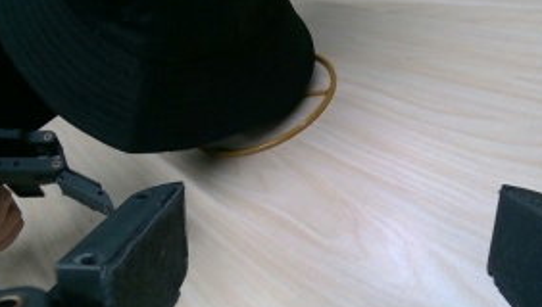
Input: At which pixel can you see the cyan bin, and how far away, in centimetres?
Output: This image doesn't seem to have a cyan bin in it.
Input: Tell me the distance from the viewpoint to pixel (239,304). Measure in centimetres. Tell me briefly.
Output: In this image, the depth of pixel (239,304) is roughly 27.0 centimeters.
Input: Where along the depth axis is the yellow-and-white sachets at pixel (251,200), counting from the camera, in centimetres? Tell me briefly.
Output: The camera can't see the yellow-and-white sachets from here.
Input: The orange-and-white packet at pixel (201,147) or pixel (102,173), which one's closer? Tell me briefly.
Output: I don't see any orange-and-white packet in this image.
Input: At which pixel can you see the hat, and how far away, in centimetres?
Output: (150,41), 28.0 centimeters
